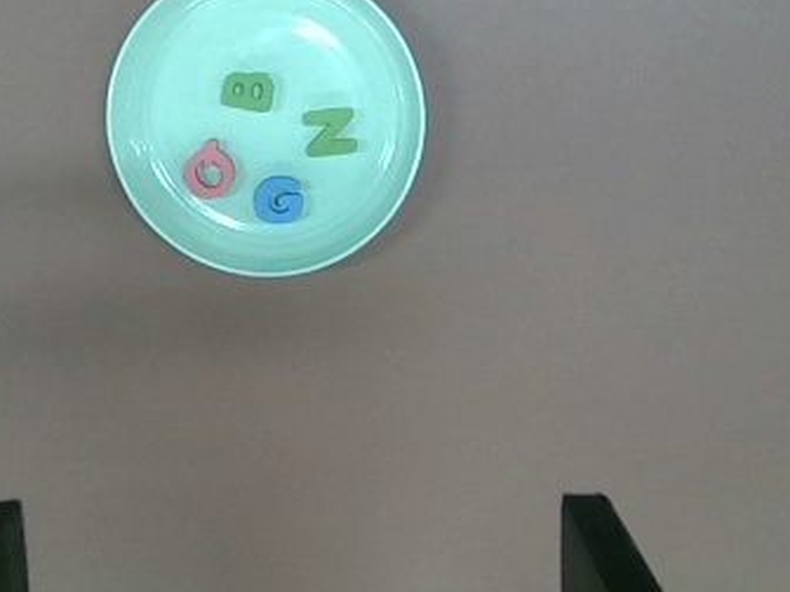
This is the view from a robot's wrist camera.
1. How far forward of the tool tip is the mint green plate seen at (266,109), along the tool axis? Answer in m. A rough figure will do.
0.43 m.
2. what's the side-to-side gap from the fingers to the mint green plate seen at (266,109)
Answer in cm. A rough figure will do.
4 cm left.
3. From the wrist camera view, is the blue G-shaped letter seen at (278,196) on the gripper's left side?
Yes.
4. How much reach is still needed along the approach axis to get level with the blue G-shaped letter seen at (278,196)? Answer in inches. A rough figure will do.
17 in.
